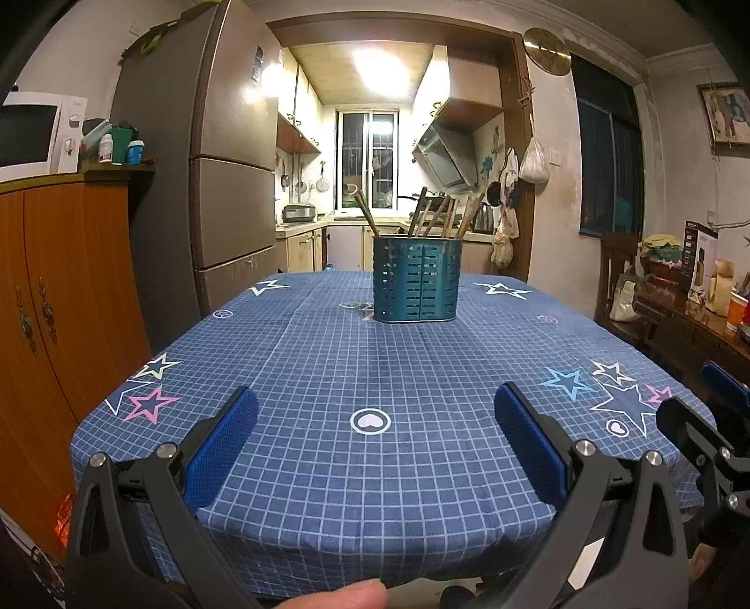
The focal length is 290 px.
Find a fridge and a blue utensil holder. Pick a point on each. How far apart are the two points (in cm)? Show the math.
Fridge: pixel (193, 100), depth ≈ 57.2 cm
Blue utensil holder: pixel (415, 273), depth ≈ 45.5 cm
Gap in the image plane ≈ 86.1 cm
Depth gap = 57.2 − 45.5 = 11.7 cm
Distance = √(gap in the image plane² + depth gap²) = √(86.1² + 11.7²) = 86.9 cm
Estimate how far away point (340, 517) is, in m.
0.150
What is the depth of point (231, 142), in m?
0.766
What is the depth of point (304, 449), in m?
0.210
